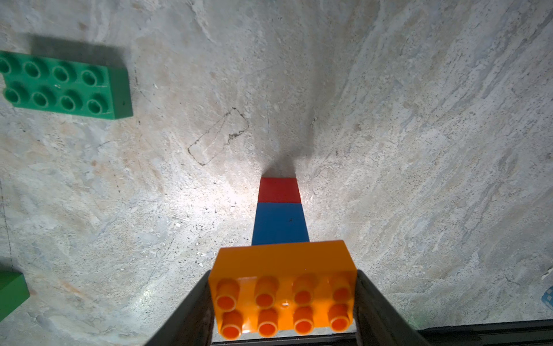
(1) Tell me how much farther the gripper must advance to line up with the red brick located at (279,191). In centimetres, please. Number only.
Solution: 7.1
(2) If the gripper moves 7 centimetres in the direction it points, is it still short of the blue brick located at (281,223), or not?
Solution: no
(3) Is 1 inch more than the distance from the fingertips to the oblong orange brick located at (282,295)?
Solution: yes
